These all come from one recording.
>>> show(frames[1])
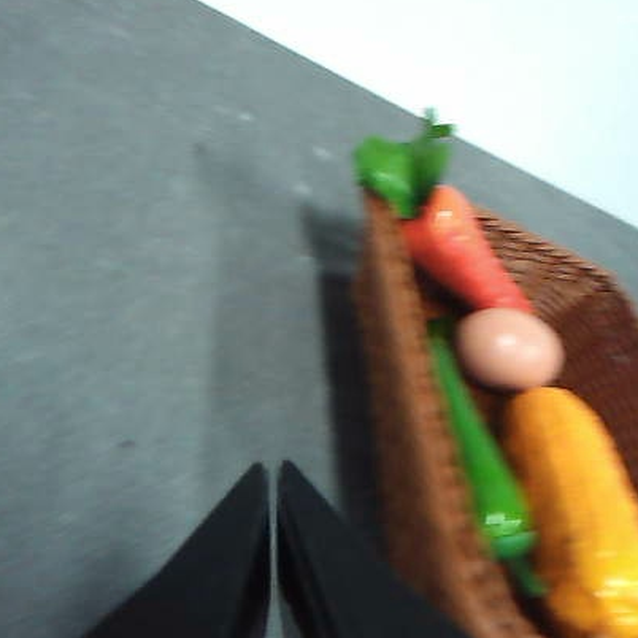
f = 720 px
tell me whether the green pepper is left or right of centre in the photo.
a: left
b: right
b
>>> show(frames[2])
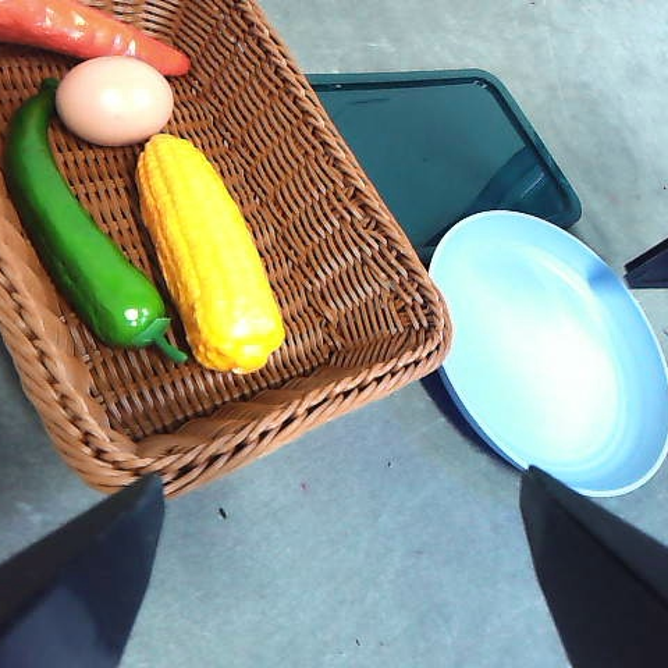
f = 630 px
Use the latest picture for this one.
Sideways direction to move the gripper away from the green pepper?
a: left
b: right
b
